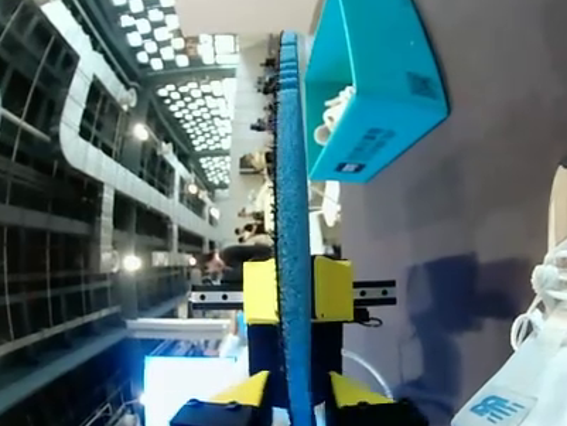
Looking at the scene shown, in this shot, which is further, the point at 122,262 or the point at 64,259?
the point at 122,262

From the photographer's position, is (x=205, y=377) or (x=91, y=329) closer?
(x=205, y=377)

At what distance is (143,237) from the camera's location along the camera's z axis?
25.646 feet

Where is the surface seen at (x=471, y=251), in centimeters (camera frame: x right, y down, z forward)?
(23.2, 3.9, 31.4)

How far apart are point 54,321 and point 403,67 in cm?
697.2

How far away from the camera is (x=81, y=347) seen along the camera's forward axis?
17.163 ft

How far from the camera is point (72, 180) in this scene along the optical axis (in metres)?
5.50

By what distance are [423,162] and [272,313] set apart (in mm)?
414

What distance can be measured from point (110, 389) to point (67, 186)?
5.21 meters

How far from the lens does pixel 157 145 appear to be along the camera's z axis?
27.016 feet

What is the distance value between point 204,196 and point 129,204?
2.26 meters

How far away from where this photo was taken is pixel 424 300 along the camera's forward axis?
41.8 centimetres

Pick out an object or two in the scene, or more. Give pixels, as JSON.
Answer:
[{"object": "insole", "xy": [291, 170]}]

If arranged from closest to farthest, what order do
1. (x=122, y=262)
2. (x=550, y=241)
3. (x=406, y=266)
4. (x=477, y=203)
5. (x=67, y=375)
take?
(x=550, y=241)
(x=477, y=203)
(x=406, y=266)
(x=67, y=375)
(x=122, y=262)

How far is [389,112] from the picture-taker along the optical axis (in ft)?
1.24

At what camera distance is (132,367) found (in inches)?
266.81

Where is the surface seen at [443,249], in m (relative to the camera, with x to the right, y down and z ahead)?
(0.226, 0.045, 0.377)

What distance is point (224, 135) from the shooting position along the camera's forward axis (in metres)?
8.38
